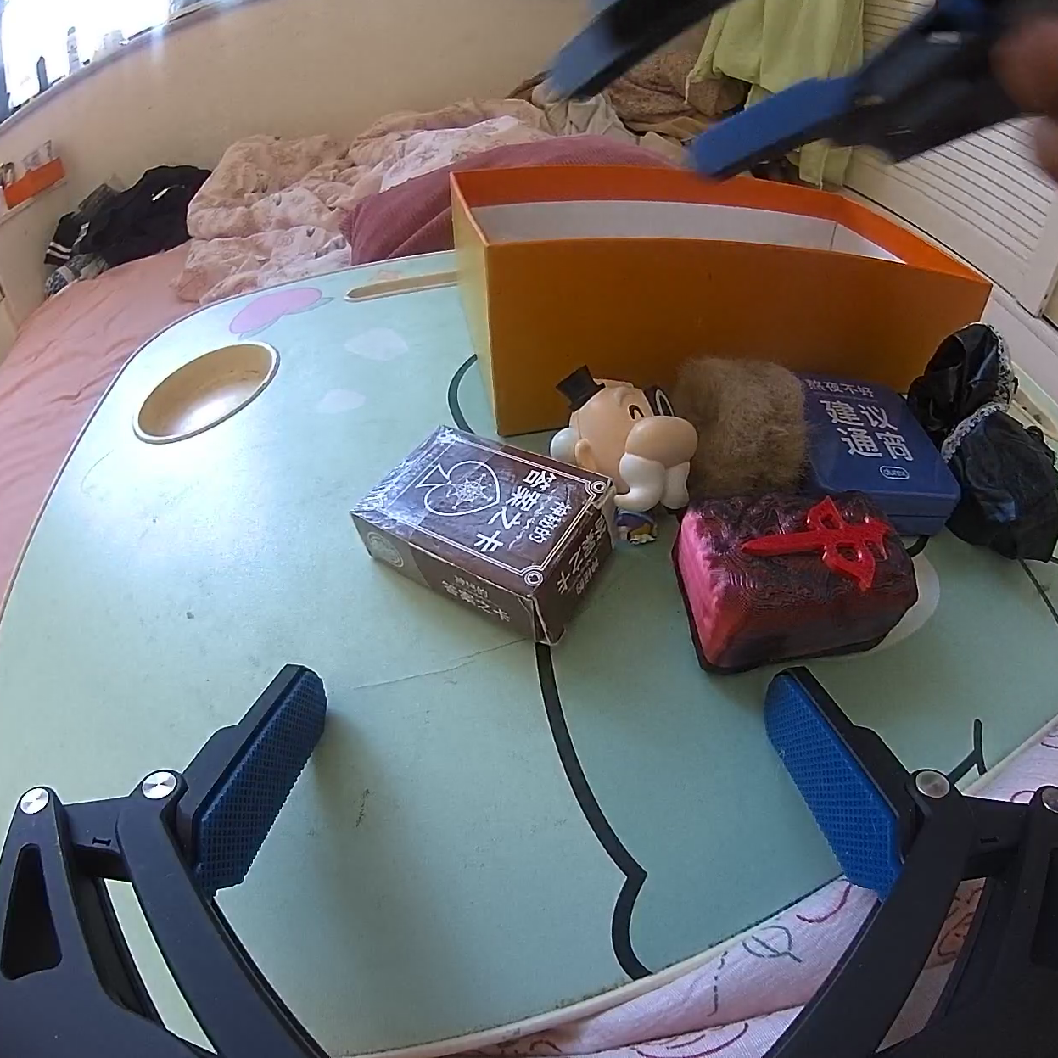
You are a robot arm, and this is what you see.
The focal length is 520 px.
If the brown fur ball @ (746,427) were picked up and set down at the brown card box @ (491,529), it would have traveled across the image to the left.
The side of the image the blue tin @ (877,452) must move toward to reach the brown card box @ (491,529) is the left.
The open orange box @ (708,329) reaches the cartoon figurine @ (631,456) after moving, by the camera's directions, 29 millimetres left, 42 millimetres down and 16 millimetres back.
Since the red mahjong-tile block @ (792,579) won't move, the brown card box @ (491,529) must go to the right in the image to meet it.
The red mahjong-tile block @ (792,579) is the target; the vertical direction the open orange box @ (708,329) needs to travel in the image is down.
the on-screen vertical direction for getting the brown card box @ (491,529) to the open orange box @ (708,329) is up
